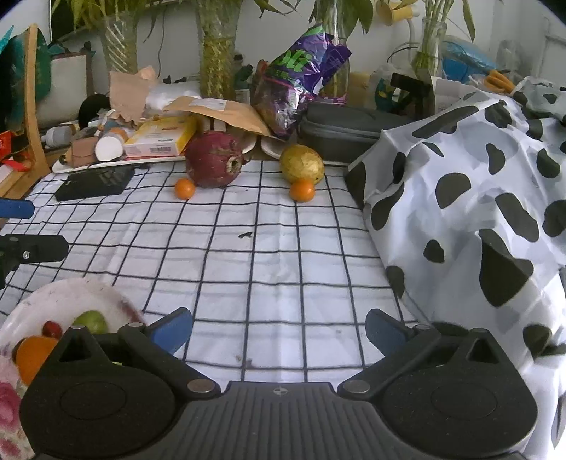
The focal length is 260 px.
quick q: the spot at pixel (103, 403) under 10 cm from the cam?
Yes.

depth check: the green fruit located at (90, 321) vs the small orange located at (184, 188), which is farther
small orange

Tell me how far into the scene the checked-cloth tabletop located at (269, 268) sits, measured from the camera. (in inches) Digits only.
10.0

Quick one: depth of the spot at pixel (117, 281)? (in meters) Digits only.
0.232

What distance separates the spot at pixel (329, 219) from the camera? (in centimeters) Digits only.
30.7

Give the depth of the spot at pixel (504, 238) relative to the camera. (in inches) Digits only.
7.4

